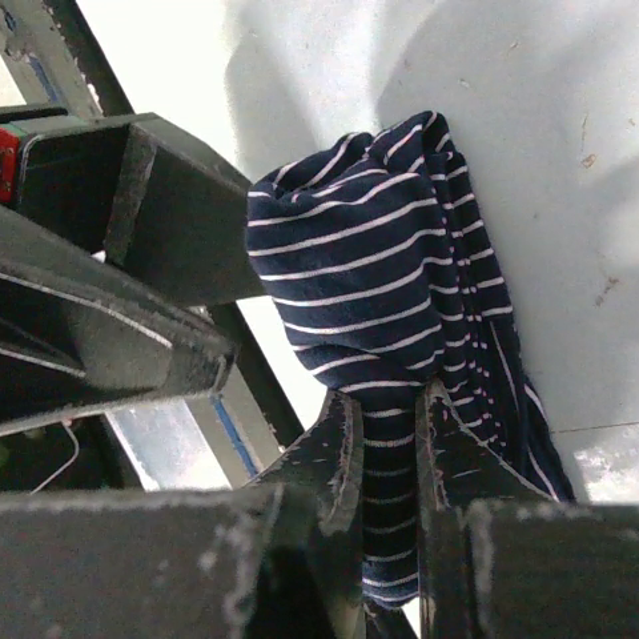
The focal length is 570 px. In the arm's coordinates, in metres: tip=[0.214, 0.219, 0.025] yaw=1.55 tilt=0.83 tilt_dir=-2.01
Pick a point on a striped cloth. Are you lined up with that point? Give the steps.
Striped cloth: pixel (372, 256)
Going straight down, the gripper lands at: (451, 353)
Error right in the picture: about 0.002 m
Error up in the picture: about 0.043 m
Picture right, in the arm's axes = (cos(yaw), sin(yaw)) = (cos(1.55), sin(1.55)) = (0.021, 1.000)
Picture up, in the arm's axes = (-sin(yaw), cos(yaw)) = (-1.000, 0.021)
Move = error right * picture right + error up * picture up = 0.002 * (0.021, 1.000) + 0.043 * (-1.000, 0.021) = (-0.043, 0.003) m
New position = tip + move = (0.214, 0.219) + (-0.043, 0.003) = (0.171, 0.222) m
Distance to move = sqrt((-0.043)^2 + 0.003^2) = 0.043 m
Lined up (within 0.02 m)? 0.043 >= 0.02, so no
